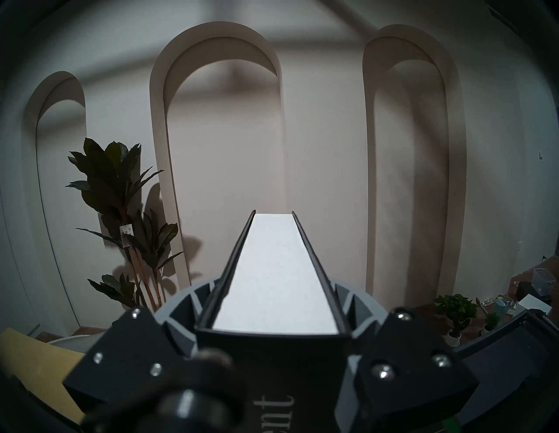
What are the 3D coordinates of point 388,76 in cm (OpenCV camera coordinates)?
(81.0, -99.2, 135.9)

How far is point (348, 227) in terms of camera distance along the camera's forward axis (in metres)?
1.358

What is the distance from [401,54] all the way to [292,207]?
55.45 inches

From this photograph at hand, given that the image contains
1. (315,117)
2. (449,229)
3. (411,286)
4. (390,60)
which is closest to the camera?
(315,117)

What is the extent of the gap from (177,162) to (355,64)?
1310mm

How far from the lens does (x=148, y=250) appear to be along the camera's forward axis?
1228mm

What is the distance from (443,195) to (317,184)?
110.5 centimetres

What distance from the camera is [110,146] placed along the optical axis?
89.7cm

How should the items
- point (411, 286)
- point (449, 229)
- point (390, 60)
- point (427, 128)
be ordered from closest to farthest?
1. point (390, 60)
2. point (427, 128)
3. point (449, 229)
4. point (411, 286)

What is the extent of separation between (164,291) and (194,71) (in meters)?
1.516

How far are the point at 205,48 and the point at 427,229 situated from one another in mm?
2113

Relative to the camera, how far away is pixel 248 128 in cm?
139.6

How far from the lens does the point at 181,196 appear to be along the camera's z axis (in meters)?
1.476

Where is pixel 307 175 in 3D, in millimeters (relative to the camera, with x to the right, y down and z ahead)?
(198, -245, 1284)

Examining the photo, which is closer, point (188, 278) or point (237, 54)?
point (237, 54)

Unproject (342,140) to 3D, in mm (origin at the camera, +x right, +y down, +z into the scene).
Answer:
(407, -453, 1250)

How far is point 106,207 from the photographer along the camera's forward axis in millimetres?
1064

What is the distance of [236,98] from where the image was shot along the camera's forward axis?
1.356m

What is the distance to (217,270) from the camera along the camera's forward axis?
159.6 cm

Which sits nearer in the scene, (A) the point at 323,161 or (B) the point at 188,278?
(A) the point at 323,161

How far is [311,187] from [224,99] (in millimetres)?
822

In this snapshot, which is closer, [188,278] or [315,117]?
[315,117]

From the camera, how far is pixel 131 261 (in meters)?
1.232
